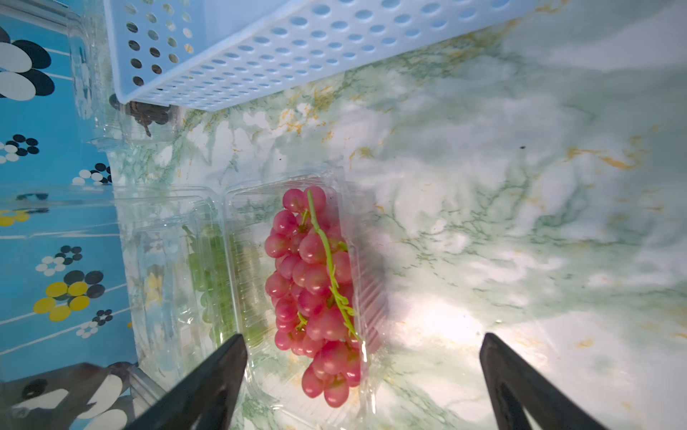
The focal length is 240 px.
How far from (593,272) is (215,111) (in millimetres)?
356

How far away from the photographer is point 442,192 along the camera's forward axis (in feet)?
0.521

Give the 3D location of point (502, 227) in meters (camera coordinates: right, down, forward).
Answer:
(0.087, 0.010, 0.143)

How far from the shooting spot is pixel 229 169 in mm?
277

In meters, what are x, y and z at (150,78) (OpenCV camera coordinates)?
(-0.211, -0.125, 0.243)

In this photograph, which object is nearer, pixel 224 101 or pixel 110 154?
pixel 224 101

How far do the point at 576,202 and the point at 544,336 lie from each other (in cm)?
7.3

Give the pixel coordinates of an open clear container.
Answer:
(283, 182)

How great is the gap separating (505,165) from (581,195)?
0.126 feet

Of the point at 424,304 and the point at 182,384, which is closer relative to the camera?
the point at 182,384

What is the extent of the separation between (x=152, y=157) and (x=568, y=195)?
51.1 cm

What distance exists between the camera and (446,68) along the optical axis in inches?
5.94

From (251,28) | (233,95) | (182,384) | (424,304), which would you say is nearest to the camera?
(182,384)

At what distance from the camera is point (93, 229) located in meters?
0.526

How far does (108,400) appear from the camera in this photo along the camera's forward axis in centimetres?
54.8

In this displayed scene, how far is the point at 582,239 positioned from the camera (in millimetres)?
126

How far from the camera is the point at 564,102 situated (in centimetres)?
12.4

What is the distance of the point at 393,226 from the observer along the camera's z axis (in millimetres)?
179
